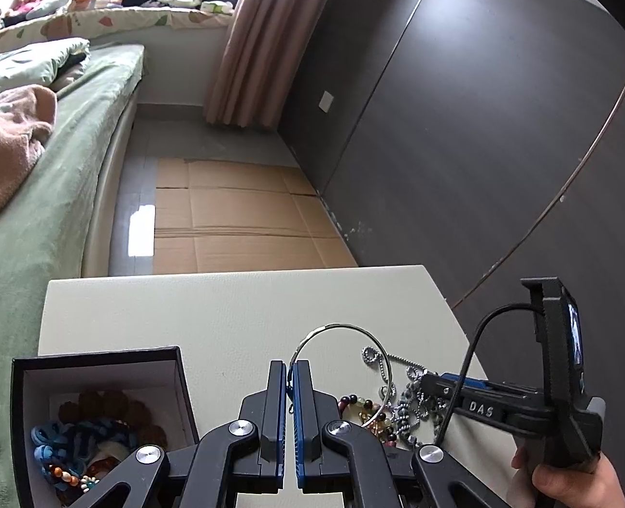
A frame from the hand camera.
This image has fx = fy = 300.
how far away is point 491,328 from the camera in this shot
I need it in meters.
It's 0.607 meters away.
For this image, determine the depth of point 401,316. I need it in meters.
Point 401,316 sits about 0.312 meters away.
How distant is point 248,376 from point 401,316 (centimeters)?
Around 18.3 centimeters, point to point.
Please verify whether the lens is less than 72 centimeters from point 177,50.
no
